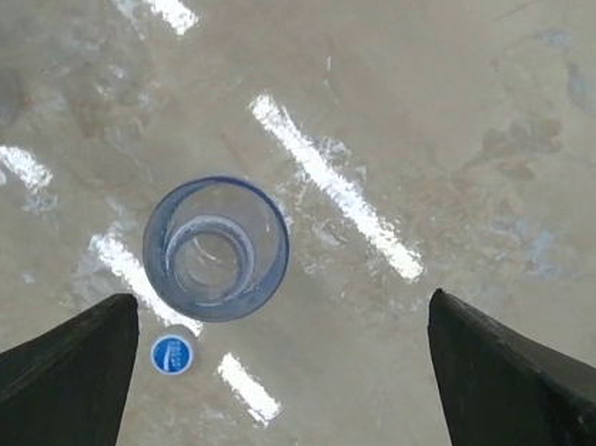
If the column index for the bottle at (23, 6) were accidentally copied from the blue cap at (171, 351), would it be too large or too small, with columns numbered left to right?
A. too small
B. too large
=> B.
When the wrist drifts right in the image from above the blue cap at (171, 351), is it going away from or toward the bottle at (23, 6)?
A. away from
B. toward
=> A.
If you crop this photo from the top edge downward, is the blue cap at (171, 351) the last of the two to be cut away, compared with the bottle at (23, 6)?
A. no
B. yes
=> B.
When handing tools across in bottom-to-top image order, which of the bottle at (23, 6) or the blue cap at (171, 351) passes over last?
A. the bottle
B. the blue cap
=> A.
